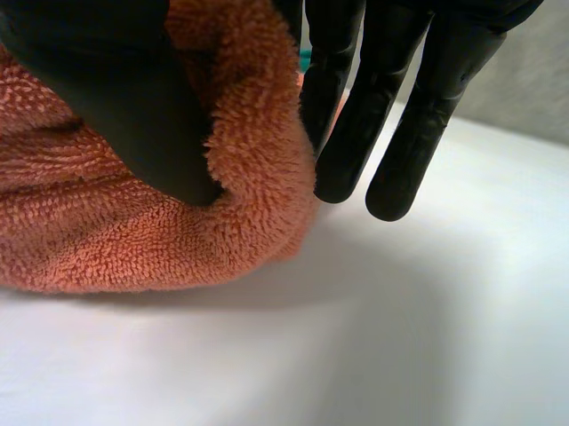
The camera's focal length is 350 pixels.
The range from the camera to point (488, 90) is 510 mm.
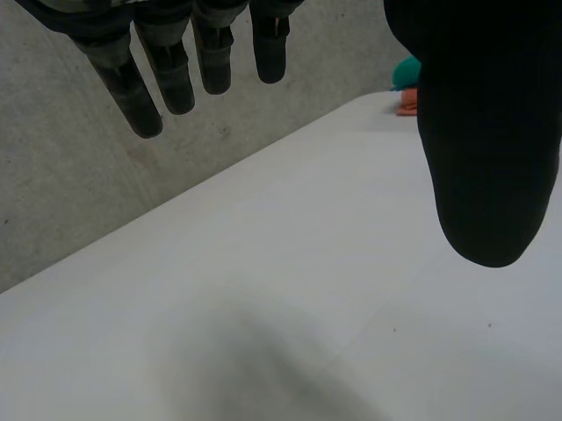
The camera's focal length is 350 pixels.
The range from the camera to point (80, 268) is 537 mm.
